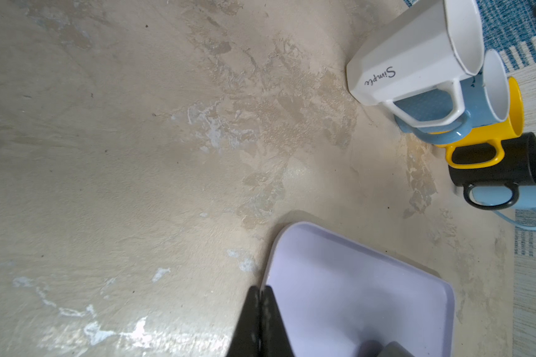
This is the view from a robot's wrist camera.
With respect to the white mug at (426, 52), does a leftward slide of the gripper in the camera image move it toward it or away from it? Away from it.
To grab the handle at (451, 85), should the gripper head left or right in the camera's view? Right.
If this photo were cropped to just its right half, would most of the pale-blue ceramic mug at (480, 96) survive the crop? Yes.
